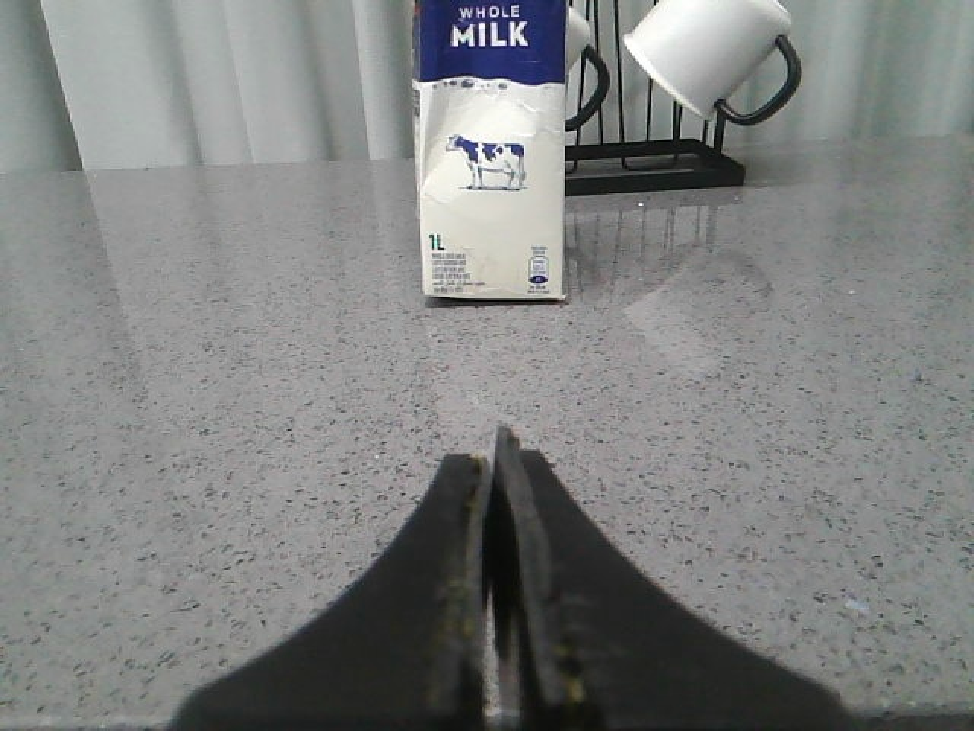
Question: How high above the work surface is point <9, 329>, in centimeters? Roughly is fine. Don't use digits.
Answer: Zero centimetres

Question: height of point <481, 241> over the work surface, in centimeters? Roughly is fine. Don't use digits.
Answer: Four centimetres

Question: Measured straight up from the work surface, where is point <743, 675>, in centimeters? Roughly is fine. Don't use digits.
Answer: Ten centimetres

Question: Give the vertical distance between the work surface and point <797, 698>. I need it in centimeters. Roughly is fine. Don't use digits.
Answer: Ten centimetres

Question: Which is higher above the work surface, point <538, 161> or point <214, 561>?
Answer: Point <538, 161>

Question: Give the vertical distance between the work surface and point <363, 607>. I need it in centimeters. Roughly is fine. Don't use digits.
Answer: Ten centimetres

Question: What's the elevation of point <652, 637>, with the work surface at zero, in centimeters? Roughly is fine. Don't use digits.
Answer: Ten centimetres

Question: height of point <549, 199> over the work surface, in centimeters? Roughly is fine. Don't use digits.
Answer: Six centimetres

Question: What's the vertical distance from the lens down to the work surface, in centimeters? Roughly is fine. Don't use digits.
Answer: Fifteen centimetres

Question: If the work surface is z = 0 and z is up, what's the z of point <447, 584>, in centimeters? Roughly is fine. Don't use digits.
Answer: Ten centimetres

